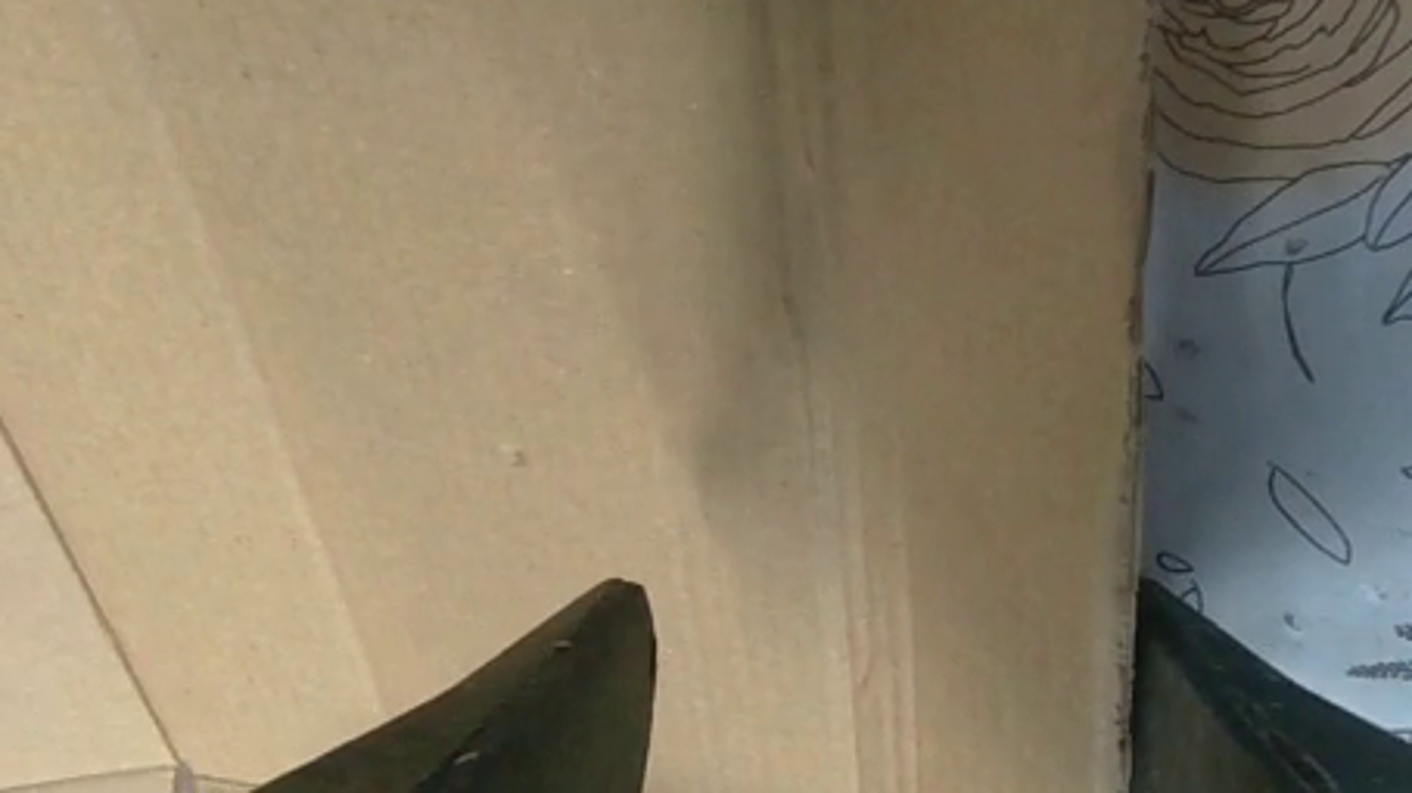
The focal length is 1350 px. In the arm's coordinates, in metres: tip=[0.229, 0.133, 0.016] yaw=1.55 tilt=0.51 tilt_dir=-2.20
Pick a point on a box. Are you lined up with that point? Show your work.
Box: pixel (290, 237)
Where the gripper would land: (899, 574)
Error right in the image ≈ -0.083 m
Error up in the image ≈ 0.027 m
Image right, in the arm's axes = (cos(yaw), sin(yaw)) = (cos(1.55), sin(1.55)) = (0.021, 1.000)
Image up, in the arm's axes = (-sin(yaw), cos(yaw)) = (-1.000, 0.021)
Move = error right · image right + error up · image up = -0.083 · (0.021, 1.000) + 0.027 · (-1.000, 0.021) = (-0.029, -0.082) m
New position = tip + move = (0.229, 0.133) + (-0.029, -0.082) = (0.200, 0.051) m
Distance to move = √((-0.029)² + (-0.082)²) = 0.087 m
Lined up (within 0.02 m)? 0.087 ≥ 0.02, so no
